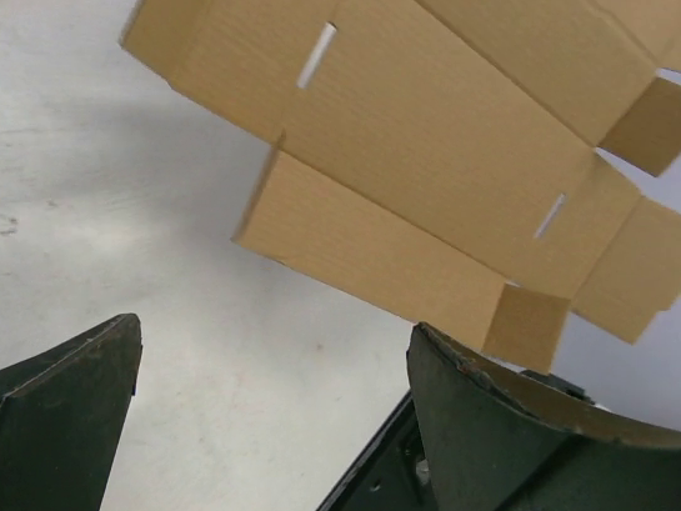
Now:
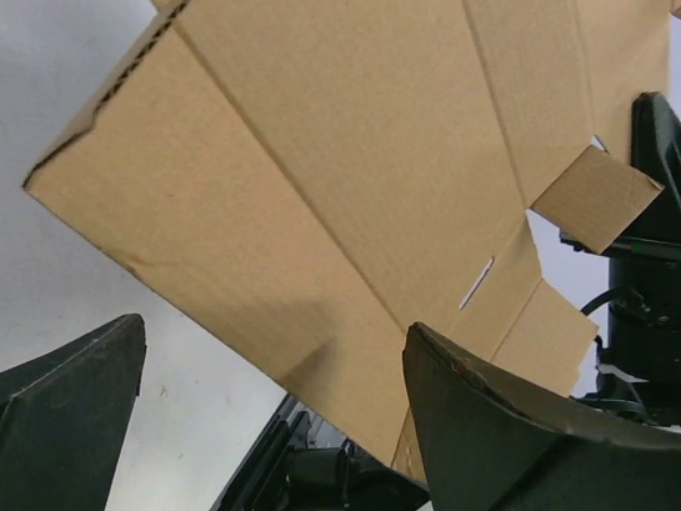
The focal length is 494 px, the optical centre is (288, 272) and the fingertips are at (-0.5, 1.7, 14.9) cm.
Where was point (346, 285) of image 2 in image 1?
[417, 242]
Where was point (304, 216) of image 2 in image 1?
[373, 211]
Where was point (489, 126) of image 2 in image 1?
[522, 107]
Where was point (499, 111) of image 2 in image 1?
[530, 93]
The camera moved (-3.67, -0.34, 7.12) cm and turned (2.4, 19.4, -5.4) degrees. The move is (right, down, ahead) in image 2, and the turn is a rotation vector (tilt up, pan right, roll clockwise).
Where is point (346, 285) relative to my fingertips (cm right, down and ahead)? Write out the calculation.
In image 1: (417, 242)
Lens distortion: small
Corrected for the turn = (417, 242) rotated by (-2.4, -19.4, 5.4) degrees = (248, 268)
Shift in x = 248 - 346 = -98 px
Pixels from centre = 248 - 288 = -40 px
Depth = (focal length * move right - pixels from centre * move ahead) / shift = (494 * (-3.67) - (-40) * 7.12) / (-98) = (-1812.98 - (-284.8)) / (-98) = -1528.18 / (-98) = 15.6 cm
Right of the camera = (x - centre x) * depth / focal length = (346 - 288) * 15.6 / 494 = 1.8 cm
Down from the camera = (y - centre y) * depth / focal length = (285 - 272) * 15.6 / 494 = 0.4 cm
Offset = (right, down, depth) - fingertips = (1.8, 0.4, 15.6) - (-0.5, 1.7, 14.9) = (2.3, -1.3, 0.7) cm
Between the fingers? maybe
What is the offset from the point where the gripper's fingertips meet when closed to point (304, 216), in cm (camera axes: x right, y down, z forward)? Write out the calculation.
In image 1: (373, 211)
Lens distortion: small
Corrected for the turn = (373, 211) rotated by (-2.4, -19.4, 5.4) degrees = (209, 232)
Shift in x = 209 - 304 = -95 px
Pixels from centre = 209 - 288 = -79 px
Depth = (focal length * move right - pixels from centre * move ahead) / shift = (494 * (-3.67) - (-79) * 7.12) / (-95) = (-1812.98 - (-562.48)) / (-95) = -1250.5 / (-95) = 13.2 cm
Right of the camera = (x - centre x) * depth / focal length = (304 - 288) * 13.2 / 494 = 0.4 cm
Down from the camera = (y - centre y) * depth / focal length = (216 - 272) * 13.2 / 494 = -1.5 cm
Offset = (right, down, depth) - fingertips = (0.4, -1.5, 13.2) - (-0.5, 1.7, 14.9) = (0.9, -3.2, -1.7) cm
Between the fingers? no
